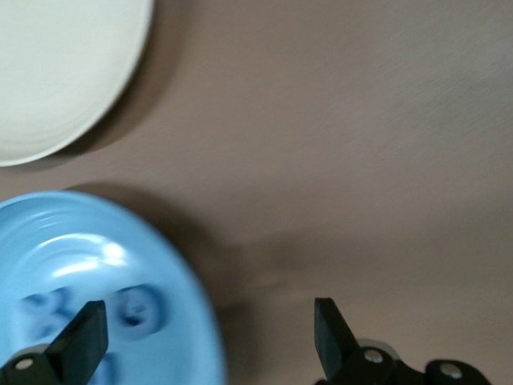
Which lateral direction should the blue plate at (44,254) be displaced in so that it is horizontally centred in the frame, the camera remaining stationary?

right

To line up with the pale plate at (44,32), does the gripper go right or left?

left

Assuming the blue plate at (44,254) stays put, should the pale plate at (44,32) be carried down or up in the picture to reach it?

down

